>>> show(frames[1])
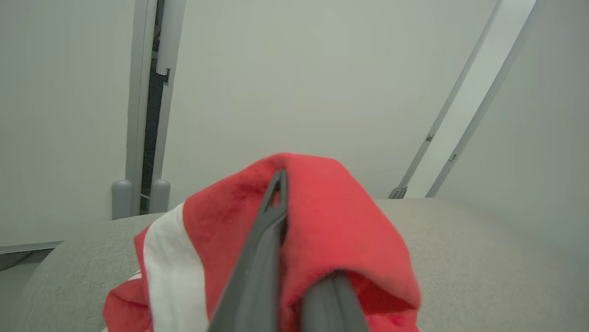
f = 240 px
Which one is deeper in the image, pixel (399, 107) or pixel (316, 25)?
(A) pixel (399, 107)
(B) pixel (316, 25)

A

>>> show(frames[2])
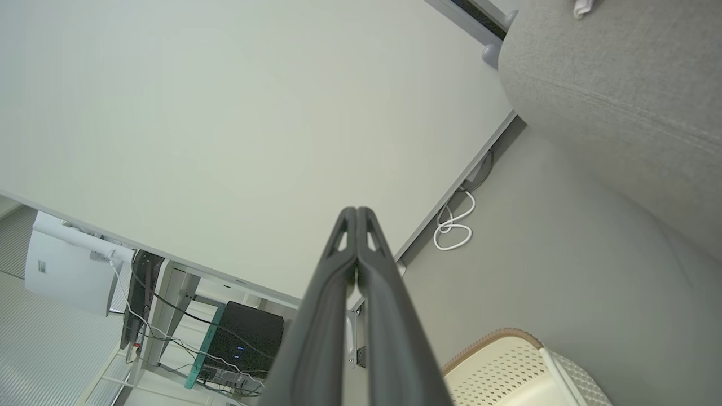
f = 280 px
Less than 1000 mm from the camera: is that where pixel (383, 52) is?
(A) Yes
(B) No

A

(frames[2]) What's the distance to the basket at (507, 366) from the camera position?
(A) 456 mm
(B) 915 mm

A

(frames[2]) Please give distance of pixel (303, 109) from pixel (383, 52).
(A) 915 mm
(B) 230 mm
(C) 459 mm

B

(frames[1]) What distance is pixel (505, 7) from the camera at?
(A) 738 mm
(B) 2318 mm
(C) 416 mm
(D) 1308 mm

A

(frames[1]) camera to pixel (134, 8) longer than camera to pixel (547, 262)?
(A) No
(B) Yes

A

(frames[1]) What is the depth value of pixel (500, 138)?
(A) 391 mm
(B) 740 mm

B

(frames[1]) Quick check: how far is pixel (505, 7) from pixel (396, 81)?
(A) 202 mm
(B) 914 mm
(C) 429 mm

C

